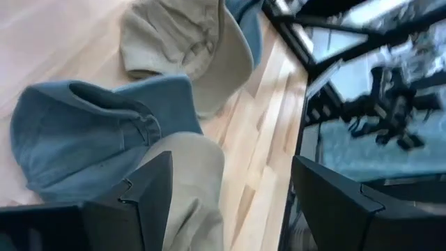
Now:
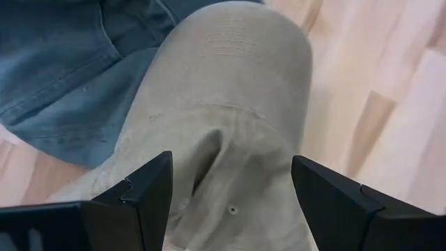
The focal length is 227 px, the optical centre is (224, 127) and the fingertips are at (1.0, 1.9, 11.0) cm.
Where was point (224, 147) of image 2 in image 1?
[198, 207]
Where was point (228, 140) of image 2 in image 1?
[201, 204]
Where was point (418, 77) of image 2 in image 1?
[263, 180]
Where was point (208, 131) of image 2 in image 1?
[193, 197]
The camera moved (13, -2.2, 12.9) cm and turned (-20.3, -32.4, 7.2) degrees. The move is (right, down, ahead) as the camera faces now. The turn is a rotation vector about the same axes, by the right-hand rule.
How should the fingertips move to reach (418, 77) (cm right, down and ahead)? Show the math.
In image 1: (263, 180)
Lens distortion: small, but the point shifts too little to triangulate reliably
Estimated depth ≈ 24.9 cm
Right of the camera ≈ 21.6 cm
Down from the camera ≈ -5.6 cm
From the fingertips = (right, down, depth) - fingertips = (21.6, -5.6, 24.9) - (1.0, 1.9, 11.0) = (20.6, -7.5, 13.9) cm
Between the fingers? no
